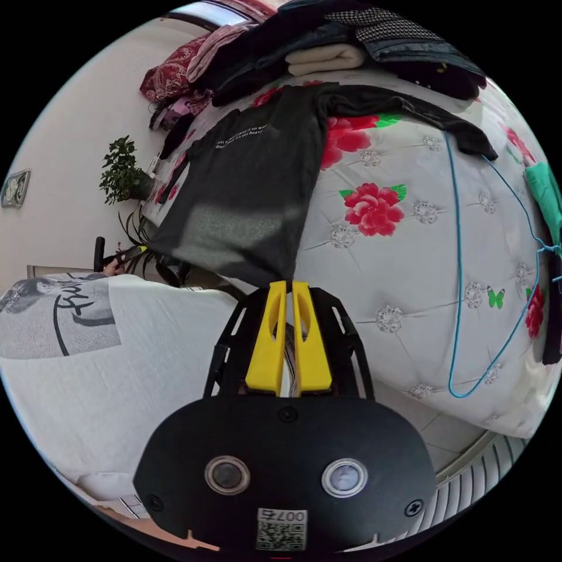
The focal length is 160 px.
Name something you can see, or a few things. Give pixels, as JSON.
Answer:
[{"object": "blue cord", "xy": [459, 263]}]

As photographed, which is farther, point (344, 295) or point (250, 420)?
point (344, 295)

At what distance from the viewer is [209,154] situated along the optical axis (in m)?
0.380

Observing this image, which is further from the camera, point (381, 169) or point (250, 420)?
point (381, 169)

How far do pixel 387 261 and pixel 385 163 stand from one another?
0.467ft

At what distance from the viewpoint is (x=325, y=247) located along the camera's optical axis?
7.98 inches

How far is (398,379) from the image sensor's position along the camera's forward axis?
0.152 meters

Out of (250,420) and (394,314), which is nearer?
(250,420)

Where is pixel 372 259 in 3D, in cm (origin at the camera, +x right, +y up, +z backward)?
(10.4, 3.1, -17.4)

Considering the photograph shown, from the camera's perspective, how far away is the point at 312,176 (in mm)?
212

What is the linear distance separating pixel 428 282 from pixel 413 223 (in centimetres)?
7.0

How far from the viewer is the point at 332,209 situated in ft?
0.662

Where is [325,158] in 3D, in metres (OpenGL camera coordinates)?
(0.068, 0.201, -0.208)

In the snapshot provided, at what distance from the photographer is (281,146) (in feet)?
0.803

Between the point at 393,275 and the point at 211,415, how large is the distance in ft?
0.650

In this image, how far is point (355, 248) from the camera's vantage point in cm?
18.4

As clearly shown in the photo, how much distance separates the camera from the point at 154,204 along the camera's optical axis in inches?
26.31

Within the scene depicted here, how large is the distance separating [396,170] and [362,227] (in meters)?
0.102
